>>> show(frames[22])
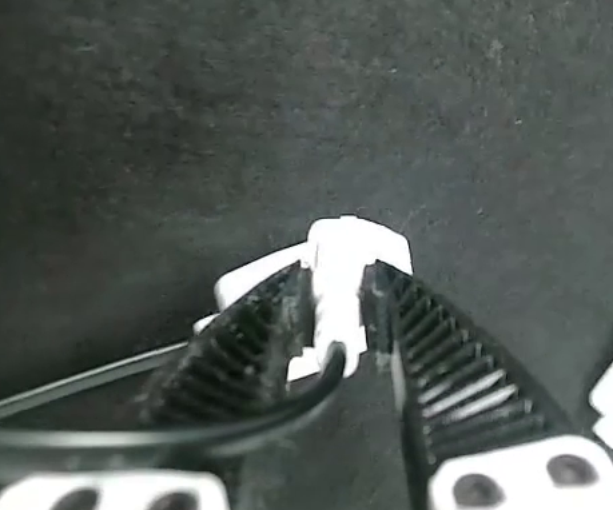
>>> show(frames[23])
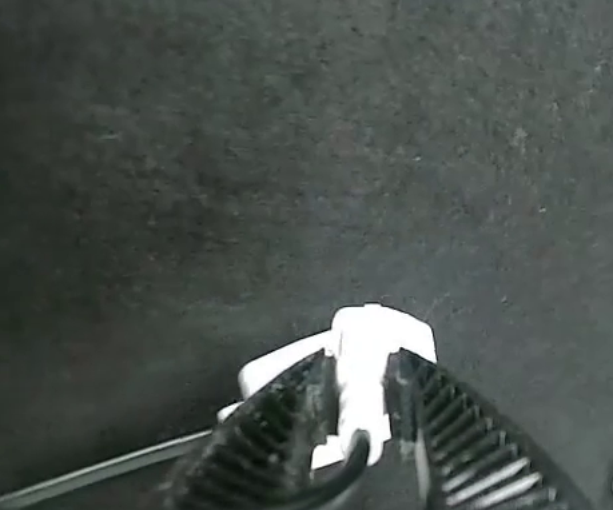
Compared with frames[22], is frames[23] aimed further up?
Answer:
Yes
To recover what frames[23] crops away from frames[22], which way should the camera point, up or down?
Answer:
Down
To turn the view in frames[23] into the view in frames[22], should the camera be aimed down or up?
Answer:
Down
